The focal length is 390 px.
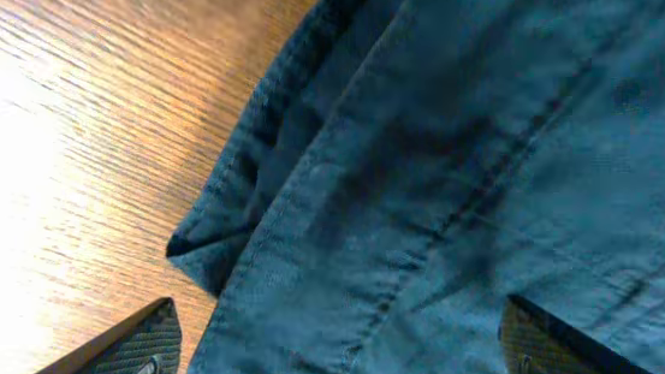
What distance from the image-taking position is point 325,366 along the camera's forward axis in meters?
0.104

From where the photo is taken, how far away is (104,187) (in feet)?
0.349

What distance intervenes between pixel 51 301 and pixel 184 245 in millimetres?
53

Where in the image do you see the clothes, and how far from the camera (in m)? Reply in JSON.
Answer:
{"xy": [462, 178], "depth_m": 0.089}

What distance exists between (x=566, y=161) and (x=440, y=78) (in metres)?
0.037

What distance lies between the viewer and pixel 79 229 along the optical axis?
0.366 ft

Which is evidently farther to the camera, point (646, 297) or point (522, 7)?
point (646, 297)

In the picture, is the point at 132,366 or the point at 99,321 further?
the point at 99,321

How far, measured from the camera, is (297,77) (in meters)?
0.088

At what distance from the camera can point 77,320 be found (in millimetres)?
126

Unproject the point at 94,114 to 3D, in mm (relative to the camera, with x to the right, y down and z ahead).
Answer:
(-59, -18, 98)

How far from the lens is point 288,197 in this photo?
89 millimetres

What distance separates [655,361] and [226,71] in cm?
15.6

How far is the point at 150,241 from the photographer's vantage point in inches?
4.50

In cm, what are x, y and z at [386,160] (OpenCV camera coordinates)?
(1.2, -0.6, 8.8)

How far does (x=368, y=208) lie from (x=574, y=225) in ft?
0.171

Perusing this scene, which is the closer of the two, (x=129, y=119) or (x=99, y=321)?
(x=129, y=119)

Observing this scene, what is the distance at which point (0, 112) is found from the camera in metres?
0.097
